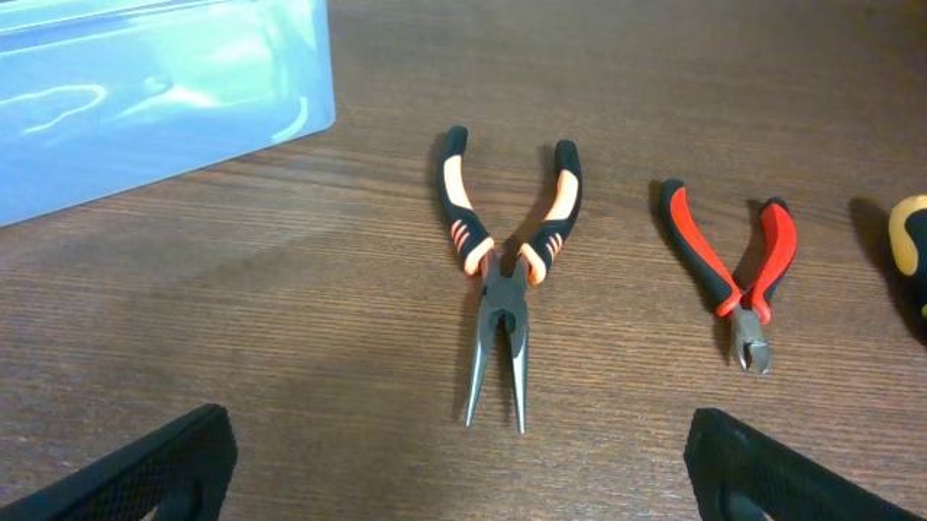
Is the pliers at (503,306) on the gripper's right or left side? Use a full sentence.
The pliers at (503,306) are positioned to the gripper's right.
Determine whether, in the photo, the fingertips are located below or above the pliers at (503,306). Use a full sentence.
The fingertips appear below the pliers at (503,306) in the photo.
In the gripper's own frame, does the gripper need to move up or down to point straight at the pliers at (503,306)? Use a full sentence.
To aim directly at the pliers at (503,306), the end effector must shift, in its own frame, down.
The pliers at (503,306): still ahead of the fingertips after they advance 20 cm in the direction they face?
No
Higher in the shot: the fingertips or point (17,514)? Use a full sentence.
In the shot, the fingertips appear higher than point (17,514).
